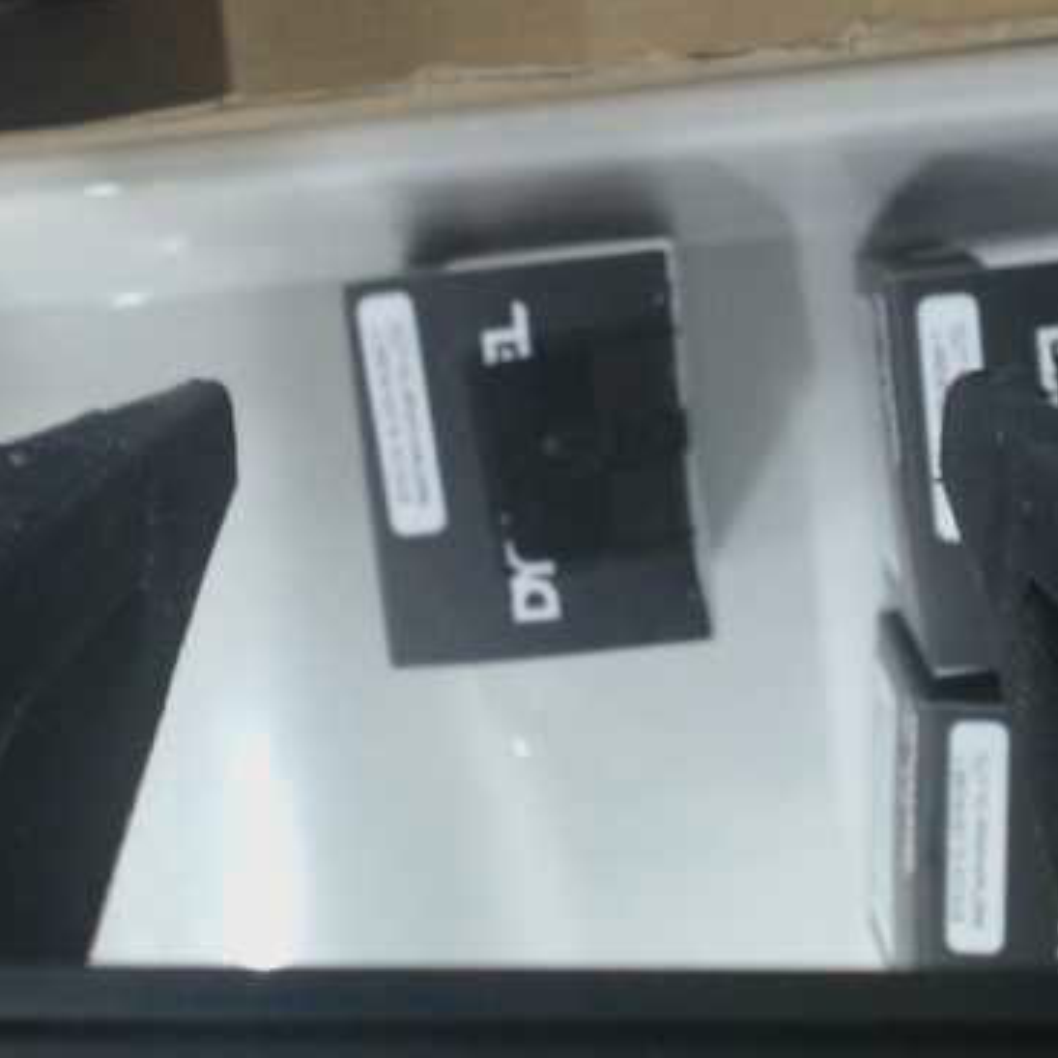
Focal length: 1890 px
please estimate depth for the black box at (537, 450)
26.5 cm.
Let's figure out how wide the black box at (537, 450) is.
4.5 cm.
